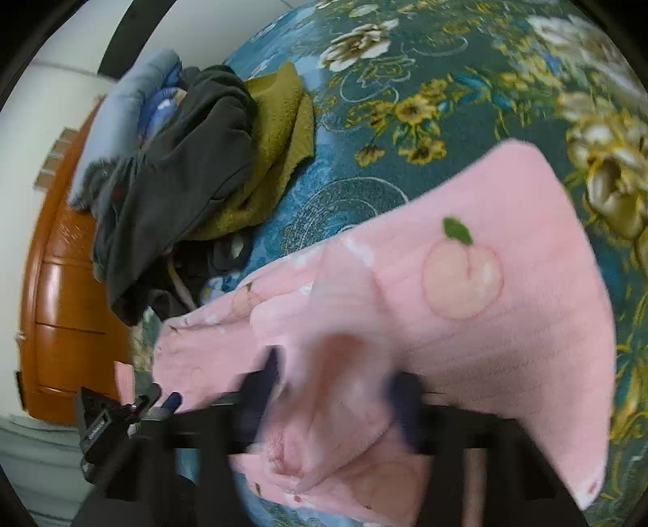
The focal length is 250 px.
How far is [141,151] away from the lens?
241 millimetres

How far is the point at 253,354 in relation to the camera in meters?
0.247

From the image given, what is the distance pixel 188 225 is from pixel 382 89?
0.276 metres

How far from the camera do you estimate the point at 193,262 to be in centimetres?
34.3

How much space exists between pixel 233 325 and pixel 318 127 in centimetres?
25.8

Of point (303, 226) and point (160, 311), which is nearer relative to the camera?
point (303, 226)

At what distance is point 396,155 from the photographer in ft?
0.649

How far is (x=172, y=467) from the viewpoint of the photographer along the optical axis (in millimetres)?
48

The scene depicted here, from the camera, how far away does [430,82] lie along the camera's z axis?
7.07 inches

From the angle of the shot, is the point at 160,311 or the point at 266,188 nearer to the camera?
the point at 266,188

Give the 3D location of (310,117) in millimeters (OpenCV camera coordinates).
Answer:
(-23, -208, 262)

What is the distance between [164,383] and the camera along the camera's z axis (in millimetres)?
352

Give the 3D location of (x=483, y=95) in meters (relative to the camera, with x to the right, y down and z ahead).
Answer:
(0.141, -0.172, 0.144)

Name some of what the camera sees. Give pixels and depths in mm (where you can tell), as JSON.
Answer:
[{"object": "floral bedspread", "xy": [446, 81]}, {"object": "pale blue quilt", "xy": [121, 101]}, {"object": "orange wooden cabinet", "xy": [60, 303]}, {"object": "olive knit", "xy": [279, 133], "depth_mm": 261}]

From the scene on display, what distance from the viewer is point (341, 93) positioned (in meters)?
0.256

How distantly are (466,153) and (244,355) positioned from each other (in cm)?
28.8

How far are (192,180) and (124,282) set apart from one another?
18.1 centimetres

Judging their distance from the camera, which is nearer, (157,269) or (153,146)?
(153,146)
